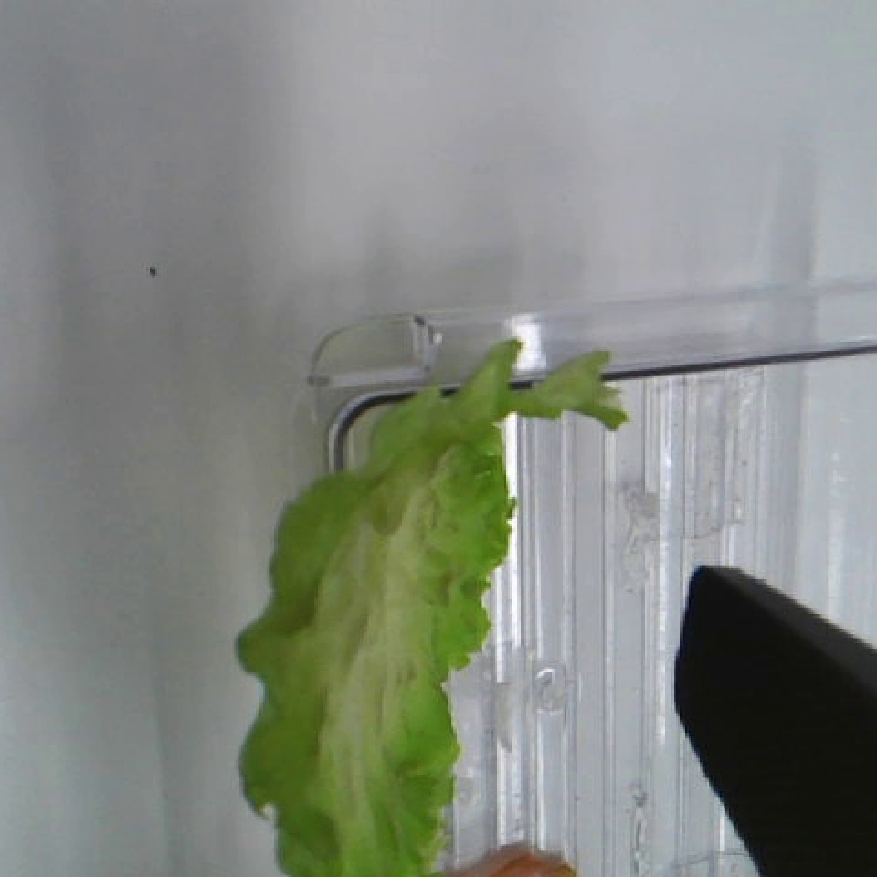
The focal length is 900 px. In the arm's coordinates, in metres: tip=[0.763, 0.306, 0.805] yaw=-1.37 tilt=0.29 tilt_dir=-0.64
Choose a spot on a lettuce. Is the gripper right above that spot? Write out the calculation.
Lettuce: at (388, 552)
Going straight down, the gripper lands at: (324, 634)
Error right in the image: about 0.018 m
Error up in the image: about 0.000 m
Image right, in the arm's axes = (cos(yaw), sin(yaw)) = (cos(-1.37), sin(-1.37)) = (0.199, -0.980)
Image up, in the arm's axes = (-sin(yaw), cos(yaw)) = (0.980, 0.199)
Move = error right * image right + error up * image up = 0.018 * (0.199, -0.980) + 0.000 * (0.980, 0.199) = (0.004, -0.018) m
Target = tip + move = (0.763, 0.306) + (0.004, -0.018) = (0.767, 0.288) m
Distance to move = sqrt(0.004^2 + (-0.018)^2) = 0.018 m
Lined up (within 0.02 m)? 0.018 < 0.02, so yes
